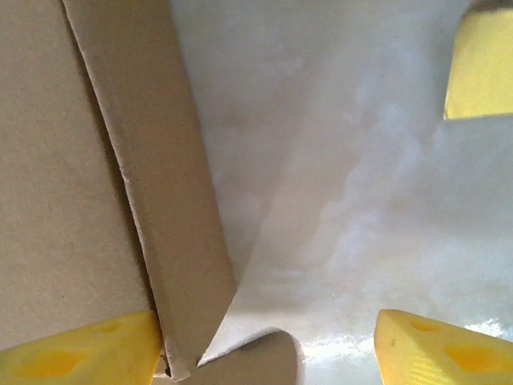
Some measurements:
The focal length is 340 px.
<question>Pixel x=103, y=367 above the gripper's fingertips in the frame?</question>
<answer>No.</answer>
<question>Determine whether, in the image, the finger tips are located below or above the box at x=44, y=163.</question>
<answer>In the image, the finger tips are below the box at x=44, y=163.</answer>
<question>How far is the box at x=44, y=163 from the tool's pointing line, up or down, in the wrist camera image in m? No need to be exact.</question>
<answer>You need 0.04 m up.</answer>
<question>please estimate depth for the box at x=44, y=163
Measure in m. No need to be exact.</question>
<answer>That's 0.09 m.</answer>
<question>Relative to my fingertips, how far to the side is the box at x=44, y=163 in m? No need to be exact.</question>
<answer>It's 0.06 m left.</answer>
